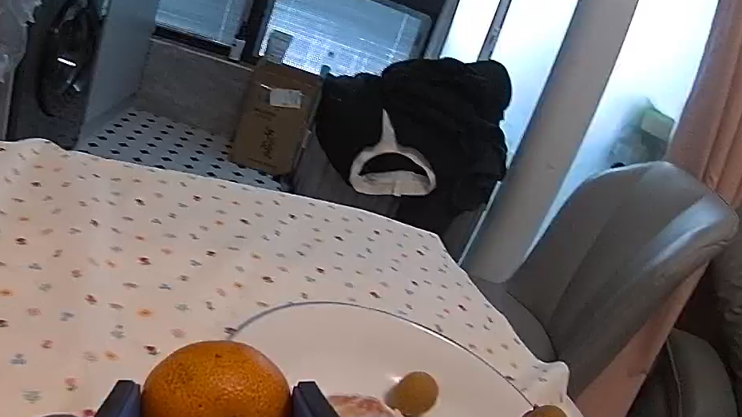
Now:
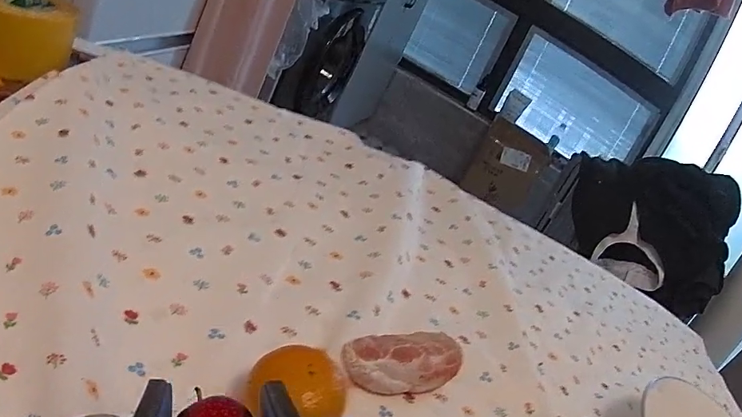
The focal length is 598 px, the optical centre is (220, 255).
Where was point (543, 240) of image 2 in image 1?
[192, 181]
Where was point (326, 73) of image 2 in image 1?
[67, 62]
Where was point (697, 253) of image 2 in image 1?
[468, 145]
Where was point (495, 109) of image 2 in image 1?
[259, 54]
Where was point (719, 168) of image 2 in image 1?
[491, 56]
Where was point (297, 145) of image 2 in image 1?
out of view
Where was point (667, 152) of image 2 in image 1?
[442, 54]
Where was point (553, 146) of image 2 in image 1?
[326, 76]
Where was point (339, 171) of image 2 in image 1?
out of view
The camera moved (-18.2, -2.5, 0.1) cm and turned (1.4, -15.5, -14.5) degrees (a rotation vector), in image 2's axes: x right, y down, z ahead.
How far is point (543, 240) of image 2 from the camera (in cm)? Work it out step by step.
Same point in image 1: (192, 181)
Lens distortion: too large to triangulate
Estimated depth ≈ 52.0 cm
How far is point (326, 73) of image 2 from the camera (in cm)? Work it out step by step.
Same point in image 1: (67, 62)
Lens distortion: too large to triangulate
Estimated depth ≈ 187.2 cm
